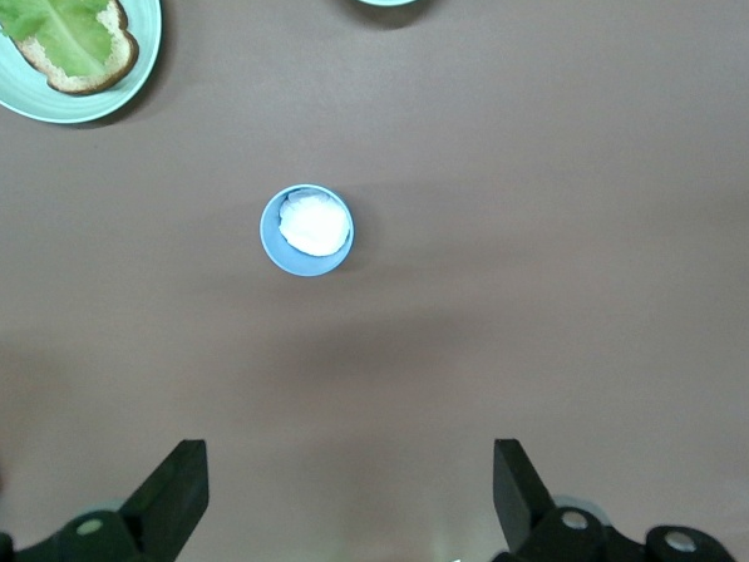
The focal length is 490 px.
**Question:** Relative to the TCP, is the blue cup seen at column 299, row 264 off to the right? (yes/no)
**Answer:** no

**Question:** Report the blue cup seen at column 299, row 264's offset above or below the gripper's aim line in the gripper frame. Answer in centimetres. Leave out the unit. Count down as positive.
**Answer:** -3.5

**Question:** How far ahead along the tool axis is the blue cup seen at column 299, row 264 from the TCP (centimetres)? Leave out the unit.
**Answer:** 34.3

